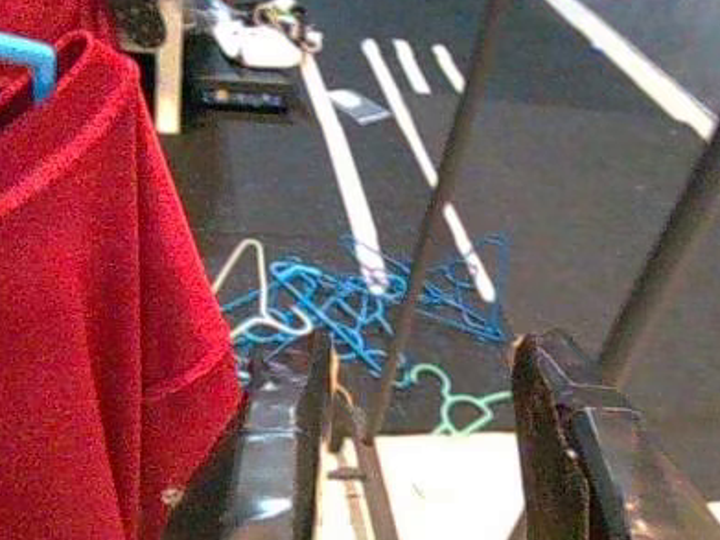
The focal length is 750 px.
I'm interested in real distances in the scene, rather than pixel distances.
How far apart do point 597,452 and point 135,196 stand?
0.220 meters

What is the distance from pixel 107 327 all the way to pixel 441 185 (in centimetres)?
41.7

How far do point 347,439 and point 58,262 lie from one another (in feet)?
2.617

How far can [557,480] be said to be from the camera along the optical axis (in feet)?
0.259

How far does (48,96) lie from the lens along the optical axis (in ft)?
0.737

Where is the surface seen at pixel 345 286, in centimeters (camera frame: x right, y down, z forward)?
(-2.4, 2.7, 121.7)

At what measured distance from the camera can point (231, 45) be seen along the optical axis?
5.179 ft

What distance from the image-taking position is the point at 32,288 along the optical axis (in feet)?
0.745

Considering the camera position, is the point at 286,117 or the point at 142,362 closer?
the point at 142,362

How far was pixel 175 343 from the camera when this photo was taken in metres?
0.308

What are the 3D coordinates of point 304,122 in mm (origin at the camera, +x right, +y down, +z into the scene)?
(-117, -312, 1571)

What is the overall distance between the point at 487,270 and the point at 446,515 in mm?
491

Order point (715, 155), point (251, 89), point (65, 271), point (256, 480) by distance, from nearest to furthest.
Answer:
point (256, 480) → point (65, 271) → point (715, 155) → point (251, 89)

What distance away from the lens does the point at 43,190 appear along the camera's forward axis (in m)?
0.221

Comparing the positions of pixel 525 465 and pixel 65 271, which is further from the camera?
pixel 65 271

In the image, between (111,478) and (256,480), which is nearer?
(256,480)

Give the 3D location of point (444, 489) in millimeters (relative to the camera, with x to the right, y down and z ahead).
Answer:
(110, 285, 972)

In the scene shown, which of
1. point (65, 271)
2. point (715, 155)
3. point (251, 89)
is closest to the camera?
point (65, 271)

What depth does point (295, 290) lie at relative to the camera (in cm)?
119.3

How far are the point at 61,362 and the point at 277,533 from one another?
0.671 feet

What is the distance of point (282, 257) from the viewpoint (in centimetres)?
125.1

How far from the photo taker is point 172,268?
0.294 metres

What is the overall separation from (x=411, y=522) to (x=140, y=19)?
804 mm
